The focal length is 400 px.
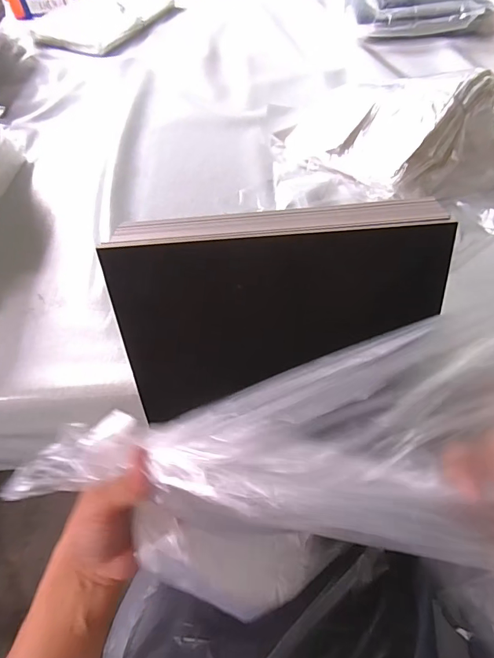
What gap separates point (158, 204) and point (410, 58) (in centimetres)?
67.9

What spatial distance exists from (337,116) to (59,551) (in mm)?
669

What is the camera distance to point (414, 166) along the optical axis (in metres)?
0.568

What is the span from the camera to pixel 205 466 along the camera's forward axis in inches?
8.50

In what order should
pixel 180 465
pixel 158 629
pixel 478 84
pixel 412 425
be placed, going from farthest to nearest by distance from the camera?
pixel 478 84, pixel 158 629, pixel 180 465, pixel 412 425

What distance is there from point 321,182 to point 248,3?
0.772 m

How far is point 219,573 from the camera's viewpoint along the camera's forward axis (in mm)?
281

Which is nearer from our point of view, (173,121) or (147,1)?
(173,121)

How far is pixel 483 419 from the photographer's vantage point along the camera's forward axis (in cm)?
19.5

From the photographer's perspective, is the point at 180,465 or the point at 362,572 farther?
the point at 362,572

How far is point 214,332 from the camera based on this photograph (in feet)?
1.110

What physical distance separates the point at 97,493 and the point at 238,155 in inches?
23.34

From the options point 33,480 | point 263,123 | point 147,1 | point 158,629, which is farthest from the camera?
point 147,1

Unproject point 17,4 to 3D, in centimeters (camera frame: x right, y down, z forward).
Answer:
(-56.2, -79.9, 100.2)

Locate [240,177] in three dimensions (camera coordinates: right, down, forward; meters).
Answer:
(-0.010, -0.243, 0.646)

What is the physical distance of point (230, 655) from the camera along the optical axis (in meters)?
0.286

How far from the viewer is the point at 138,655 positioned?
27.9 centimetres

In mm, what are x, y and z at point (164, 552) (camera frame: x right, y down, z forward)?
(-53, 145, 266)

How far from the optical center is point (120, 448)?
238mm

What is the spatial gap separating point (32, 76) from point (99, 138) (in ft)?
1.096

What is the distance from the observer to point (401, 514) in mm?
188

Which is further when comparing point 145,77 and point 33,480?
point 145,77

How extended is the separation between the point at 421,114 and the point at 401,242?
393 millimetres
